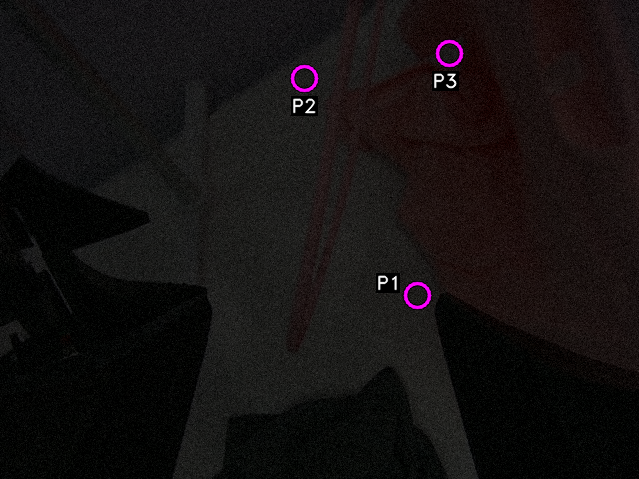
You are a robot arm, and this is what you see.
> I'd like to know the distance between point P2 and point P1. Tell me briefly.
365 millimetres
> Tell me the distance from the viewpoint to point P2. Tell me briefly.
593 millimetres.
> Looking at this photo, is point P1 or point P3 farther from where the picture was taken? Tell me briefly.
Point P3, I'd say.
